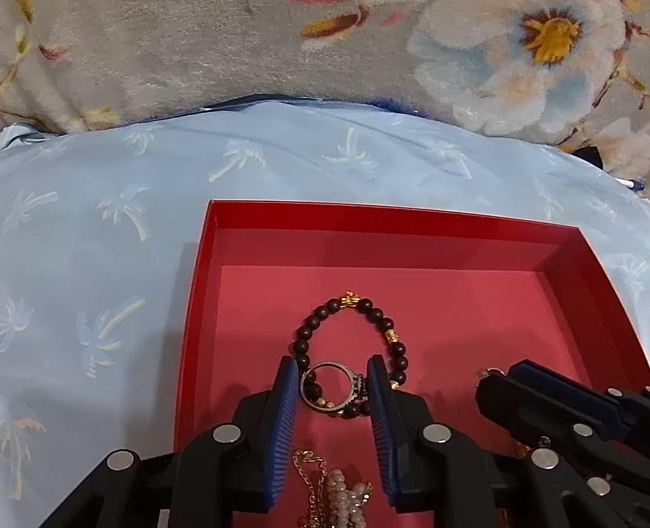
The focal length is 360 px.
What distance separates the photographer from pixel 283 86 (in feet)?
0.988

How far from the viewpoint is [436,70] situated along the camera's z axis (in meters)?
0.286

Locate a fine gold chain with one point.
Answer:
(315, 500)

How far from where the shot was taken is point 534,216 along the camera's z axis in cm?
25.3

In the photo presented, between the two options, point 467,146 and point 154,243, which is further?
point 467,146

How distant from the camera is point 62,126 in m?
0.288

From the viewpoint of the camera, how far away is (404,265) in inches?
8.65

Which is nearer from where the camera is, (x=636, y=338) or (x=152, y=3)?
(x=636, y=338)

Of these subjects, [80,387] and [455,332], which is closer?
[80,387]

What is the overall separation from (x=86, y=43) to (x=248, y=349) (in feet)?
0.982

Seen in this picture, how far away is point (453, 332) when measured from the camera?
0.196 m

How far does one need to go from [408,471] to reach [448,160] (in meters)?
0.256

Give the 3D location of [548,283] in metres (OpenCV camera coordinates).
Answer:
(0.169, 0.014, 0.234)

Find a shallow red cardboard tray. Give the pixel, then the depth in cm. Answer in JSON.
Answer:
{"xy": [389, 220], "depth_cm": 19.2}

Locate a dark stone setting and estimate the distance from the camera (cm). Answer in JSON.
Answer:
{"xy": [331, 387], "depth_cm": 16.7}

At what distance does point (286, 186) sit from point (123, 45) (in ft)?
0.673

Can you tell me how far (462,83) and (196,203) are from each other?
26.4cm

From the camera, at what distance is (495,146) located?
0.313 m

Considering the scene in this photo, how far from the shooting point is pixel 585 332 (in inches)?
7.65

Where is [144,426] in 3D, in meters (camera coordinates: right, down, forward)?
(-0.085, 0.076, 0.141)
